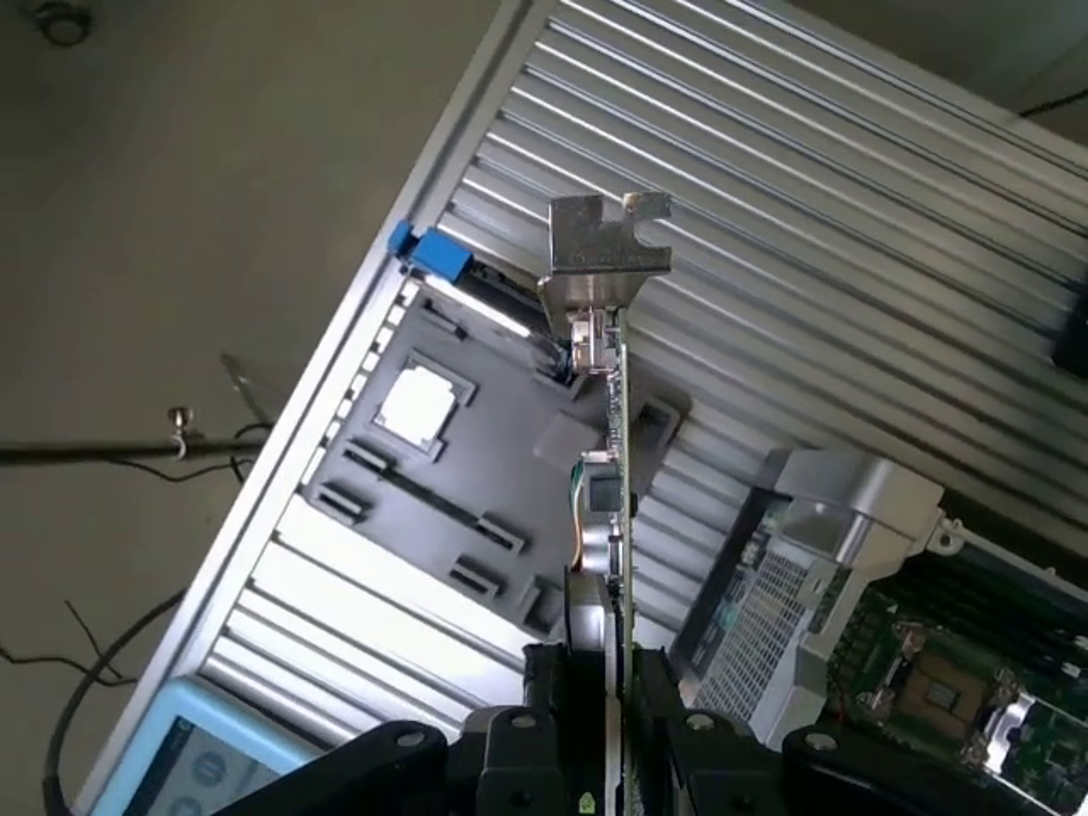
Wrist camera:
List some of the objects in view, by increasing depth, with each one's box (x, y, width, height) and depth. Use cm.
open silver computer case: [672, 450, 416, 364]; 33.6 cm
green motherboard: [826, 585, 262, 231]; 46.2 cm

